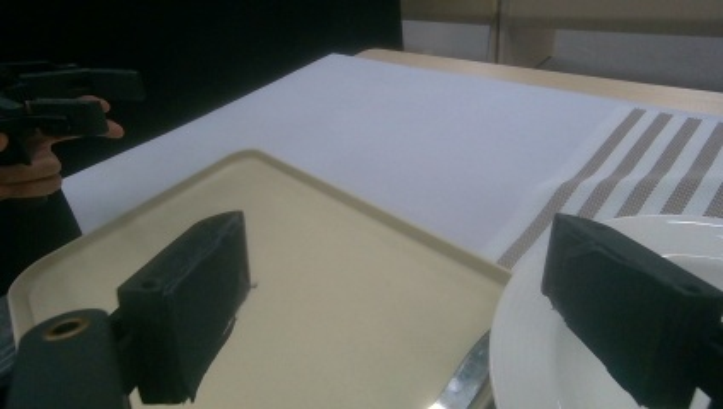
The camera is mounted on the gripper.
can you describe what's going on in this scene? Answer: a gripper with two dark jaws is held over a table set with a beige tray, a white plate and a striped placemat. a shiny metal utensil is partly visible near the bottom, and on the left someone's hand is next to another dark device.
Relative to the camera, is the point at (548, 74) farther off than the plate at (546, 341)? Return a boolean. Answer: true
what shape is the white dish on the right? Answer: it looks round, with a raised rim, though part of it is out of view.
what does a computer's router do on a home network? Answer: passes data between devices and the internet
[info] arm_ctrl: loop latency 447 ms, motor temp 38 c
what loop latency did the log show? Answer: the log showed a loop latency of 447 ms.
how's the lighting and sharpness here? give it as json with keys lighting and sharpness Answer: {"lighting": "dim", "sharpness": "a bit soft"}
